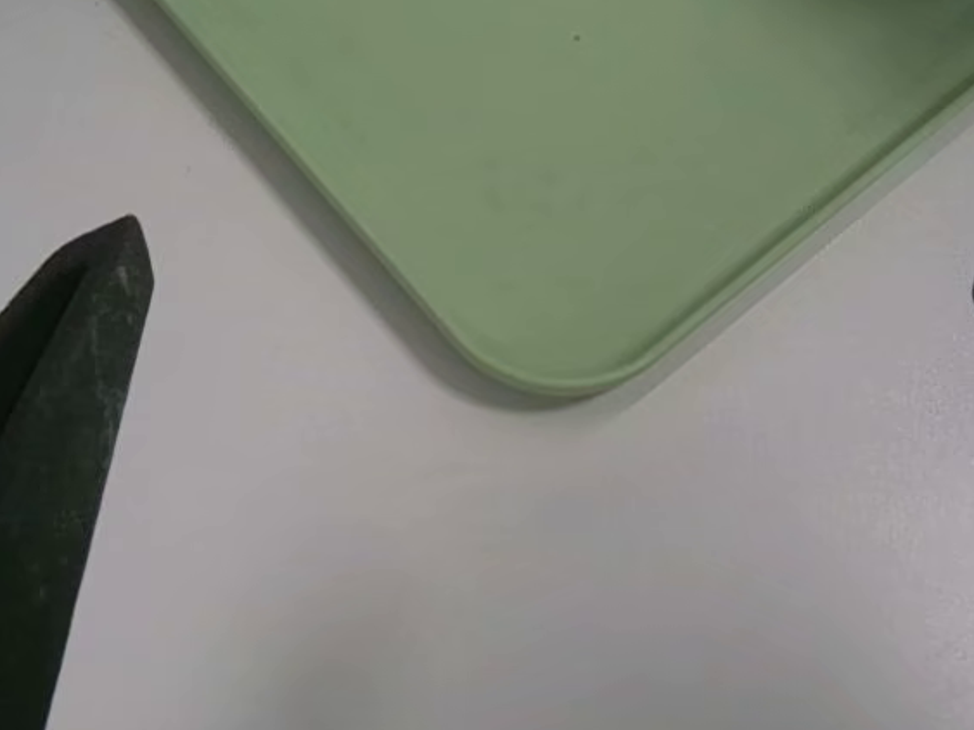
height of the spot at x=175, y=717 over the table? Approximately 0mm
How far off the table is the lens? Approximately 261mm
